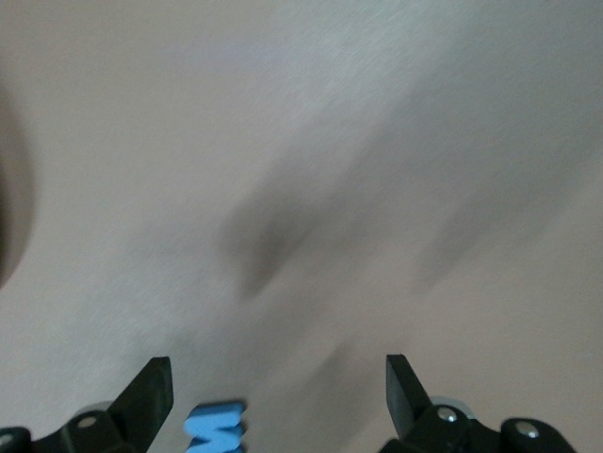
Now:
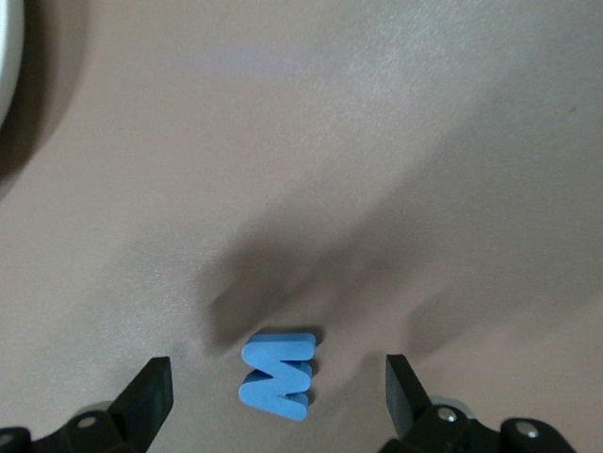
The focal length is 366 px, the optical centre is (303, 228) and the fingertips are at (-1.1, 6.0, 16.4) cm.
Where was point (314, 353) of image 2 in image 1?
[240, 419]
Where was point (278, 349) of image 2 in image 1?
[212, 420]
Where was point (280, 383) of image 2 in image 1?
[216, 445]
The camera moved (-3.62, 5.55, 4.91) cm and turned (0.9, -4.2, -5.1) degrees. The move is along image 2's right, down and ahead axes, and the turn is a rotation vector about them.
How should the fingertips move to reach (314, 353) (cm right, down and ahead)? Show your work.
Match in image 1: (240, 419)
Lens distortion: small
Without the rotation = (240, 419) rotated by (-0.9, 4.2, 5.1) degrees = (250, 419)
Parallax in y = 419 − 353 = 66 px
Pixels from centre = 419 − 228 = 191 px
Depth = (focal length × move down − pixels from centre × move ahead) / parallax = (366 × 5.55 − 191 × 4.91) / 66 = (2031.3 − 937.81) / 66 = 1093.49 / 66 = 16.6 cm
Right of the camera = (x − centre x) × depth / focal length = (314 − 303) × 16.6 / 366 = 0.5 cm
Down from the camera = (y − centre y) × depth / focal length = (353 − 228) × 16.6 / 366 = 5.7 cm
From the fingertips = (right, down, depth) − fingertips = (0.5, 5.7, 16.6) − (-1.1, 6.0, 16.4) = (1.6, -0.3, 0.2) cm
Between the fingers? yes
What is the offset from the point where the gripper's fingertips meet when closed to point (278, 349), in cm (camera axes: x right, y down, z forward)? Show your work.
Match in image 1: (212, 420)
Lens distortion: small
Without the rotation = (212, 420) rotated by (-0.9, 4.2, 5.1) degrees = (223, 416)
Parallax in y = 416 − 349 = 67 px
Pixels from centre = 416 − 228 = 188 px
Depth = (focal length × move down − pixels from centre × move ahead) / parallax = (366 × 5.55 − 188 × 4.91) / 67 = (2031.3 − 923.08) / 67 = 1108.22 / 67 = 16.5 cm
Right of the camera = (x − centre x) × depth / focal length = (278 − 303) × 16.5 / 366 = -1.1 cm
Down from the camera = (y − centre y) × depth / focal length = (349 − 228) × 16.5 / 366 = 5.5 cm
From the fingertips = (right, down, depth) − fingertips = (-1.1, 5.5, 16.5) − (-1.1, 6.0, 16.4) = (0.0, -0.5, 0.1) cm
Between the fingers? yes
